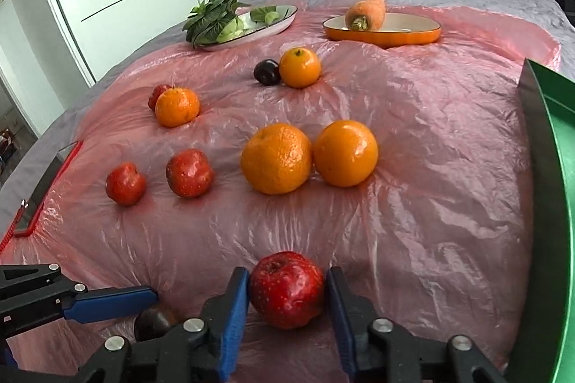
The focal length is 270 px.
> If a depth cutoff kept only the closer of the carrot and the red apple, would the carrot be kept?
no
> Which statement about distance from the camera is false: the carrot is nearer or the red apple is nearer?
the carrot is nearer
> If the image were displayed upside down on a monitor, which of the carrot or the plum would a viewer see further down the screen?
the carrot
